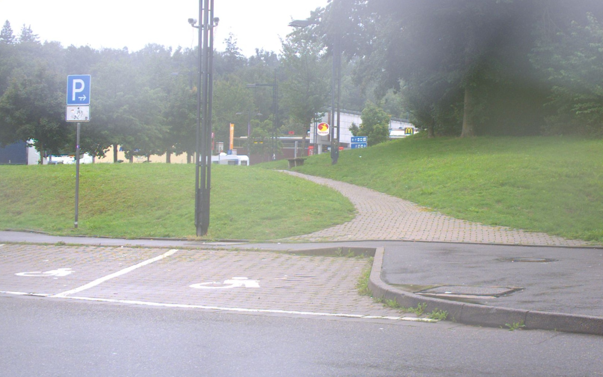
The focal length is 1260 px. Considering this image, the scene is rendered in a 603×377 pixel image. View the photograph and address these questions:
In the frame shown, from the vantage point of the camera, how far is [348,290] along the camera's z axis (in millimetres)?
14895

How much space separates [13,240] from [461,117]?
29635 millimetres

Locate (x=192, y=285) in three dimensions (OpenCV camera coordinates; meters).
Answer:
(-1.36, 1.21, 15.85)

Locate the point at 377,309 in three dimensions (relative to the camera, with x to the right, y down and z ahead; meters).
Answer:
(0.79, 1.25, 13.23)

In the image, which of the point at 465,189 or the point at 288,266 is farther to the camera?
the point at 465,189

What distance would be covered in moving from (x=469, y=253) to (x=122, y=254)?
5.98m

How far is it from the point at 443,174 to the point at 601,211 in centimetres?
741

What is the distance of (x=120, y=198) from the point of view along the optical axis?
2844cm

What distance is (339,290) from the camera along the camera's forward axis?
14822 mm

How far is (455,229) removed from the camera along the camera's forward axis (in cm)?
2245

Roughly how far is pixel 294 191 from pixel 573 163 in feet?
26.0

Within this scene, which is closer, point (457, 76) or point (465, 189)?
point (465, 189)

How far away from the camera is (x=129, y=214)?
27144 mm

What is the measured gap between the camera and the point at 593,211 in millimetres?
26899

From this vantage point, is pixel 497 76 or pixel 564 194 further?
pixel 497 76

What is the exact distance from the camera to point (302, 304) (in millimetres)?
13743

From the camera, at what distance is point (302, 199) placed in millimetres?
26502

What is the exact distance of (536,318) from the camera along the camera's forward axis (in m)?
11.2

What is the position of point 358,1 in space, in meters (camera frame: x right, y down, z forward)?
(2.02, -6.57, 44.64)

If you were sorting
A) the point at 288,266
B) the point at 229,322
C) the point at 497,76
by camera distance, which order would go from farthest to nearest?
the point at 497,76
the point at 288,266
the point at 229,322

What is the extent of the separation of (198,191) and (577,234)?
9.86m

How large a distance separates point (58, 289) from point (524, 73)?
41107 mm

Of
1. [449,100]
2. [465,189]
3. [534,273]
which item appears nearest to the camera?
[534,273]
